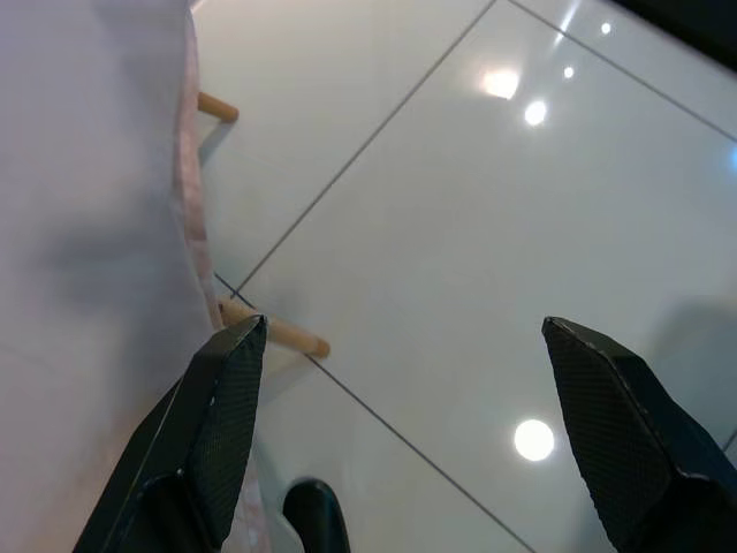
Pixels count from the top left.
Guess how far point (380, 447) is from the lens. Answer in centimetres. 61.5 centimetres
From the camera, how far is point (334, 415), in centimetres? 62.7 centimetres
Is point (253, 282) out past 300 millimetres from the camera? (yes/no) Yes
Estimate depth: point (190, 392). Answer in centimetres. 7.9 centimetres
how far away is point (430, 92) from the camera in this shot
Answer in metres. 0.744 metres
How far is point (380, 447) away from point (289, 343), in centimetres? 18.7 centimetres
